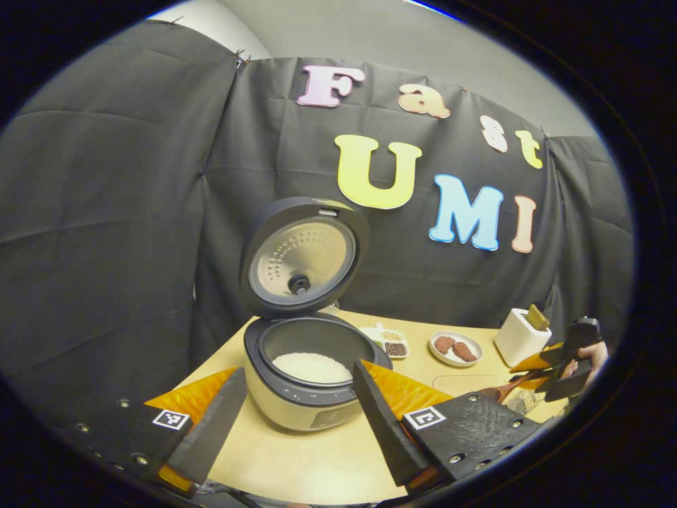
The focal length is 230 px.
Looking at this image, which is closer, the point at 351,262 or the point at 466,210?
the point at 351,262

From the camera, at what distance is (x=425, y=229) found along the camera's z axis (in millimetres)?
863

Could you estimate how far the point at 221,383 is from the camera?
0.100 meters

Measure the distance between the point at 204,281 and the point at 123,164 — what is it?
2.193 feet

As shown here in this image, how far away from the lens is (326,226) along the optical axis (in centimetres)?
38.2

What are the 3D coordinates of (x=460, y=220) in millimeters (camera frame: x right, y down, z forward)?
(526, -162, 856)

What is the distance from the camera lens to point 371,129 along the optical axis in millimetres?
795

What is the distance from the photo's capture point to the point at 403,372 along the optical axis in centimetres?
52.0

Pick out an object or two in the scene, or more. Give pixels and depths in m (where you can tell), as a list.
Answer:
- rice cooker (299, 395): 0.252 m
- chopstick holder (521, 337)

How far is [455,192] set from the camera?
835mm

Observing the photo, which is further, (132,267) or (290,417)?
(132,267)

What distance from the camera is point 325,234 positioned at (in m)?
0.395

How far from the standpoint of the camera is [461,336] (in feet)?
2.361

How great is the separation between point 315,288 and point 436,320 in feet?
2.471

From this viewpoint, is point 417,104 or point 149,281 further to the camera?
point 417,104

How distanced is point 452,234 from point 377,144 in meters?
0.513

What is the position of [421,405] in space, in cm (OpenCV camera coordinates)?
(4.5, 8.2, 8.1)

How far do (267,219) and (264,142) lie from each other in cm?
69.7
